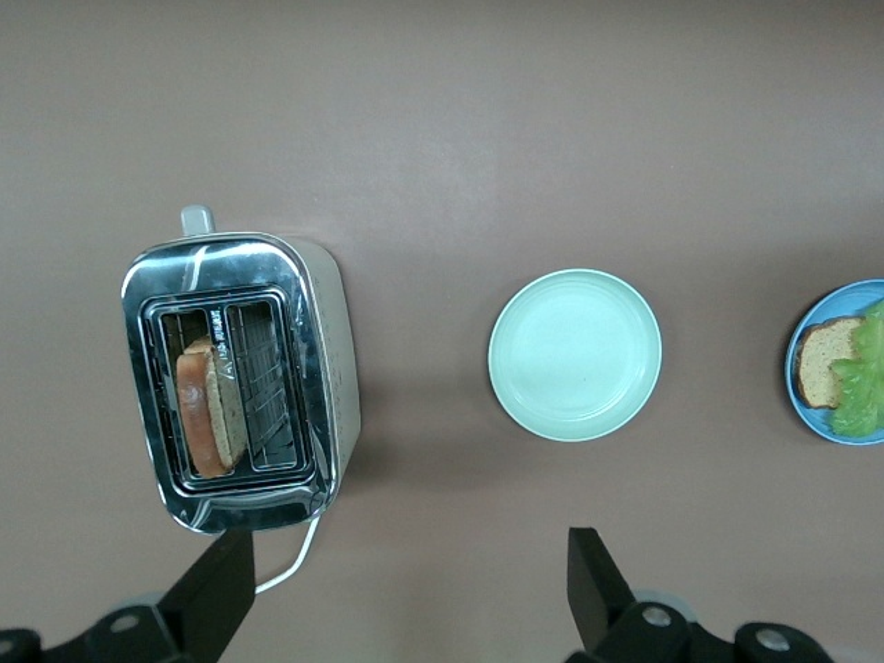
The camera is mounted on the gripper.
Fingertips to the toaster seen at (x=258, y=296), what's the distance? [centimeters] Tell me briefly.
The Euclidean distance from the gripper fingertips to the toaster seen at (x=258, y=296) is 30.5 centimeters.
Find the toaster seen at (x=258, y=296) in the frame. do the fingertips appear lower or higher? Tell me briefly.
The fingertips are lower in the frame.
